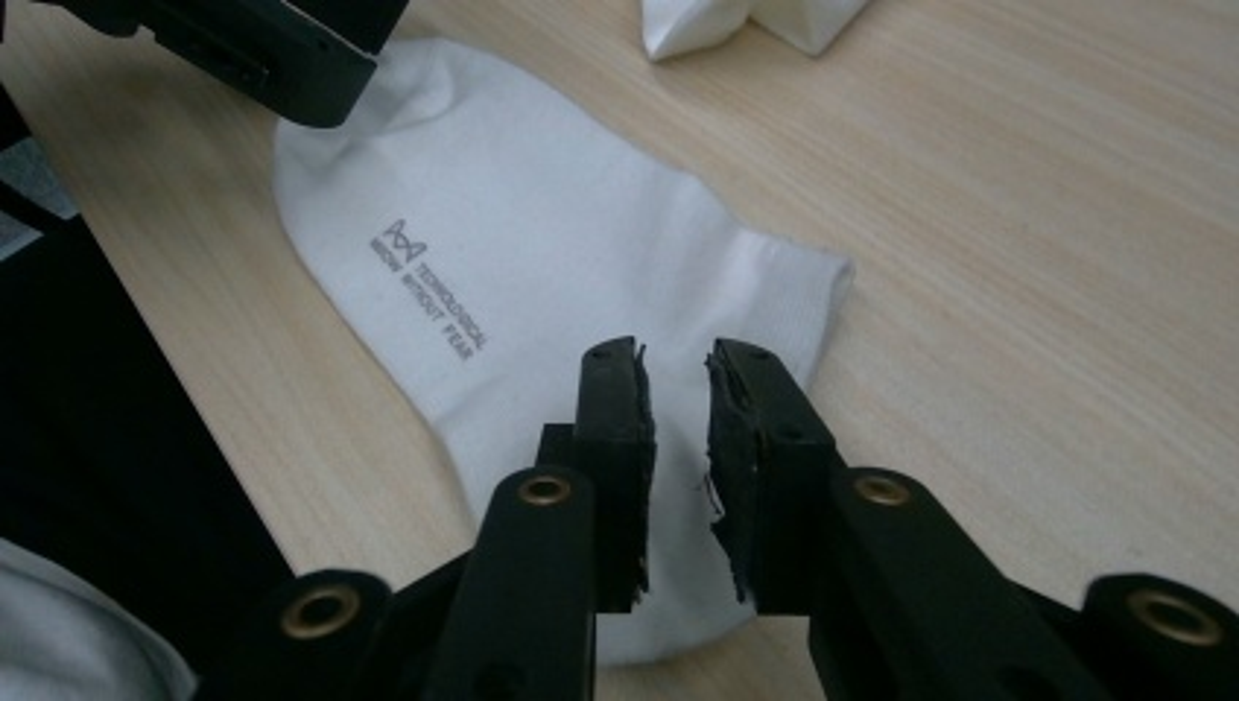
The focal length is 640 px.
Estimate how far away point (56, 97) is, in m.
0.201
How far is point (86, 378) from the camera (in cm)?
24.0
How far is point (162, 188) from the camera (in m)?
0.177
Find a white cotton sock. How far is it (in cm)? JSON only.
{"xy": [504, 240], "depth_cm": 15.4}
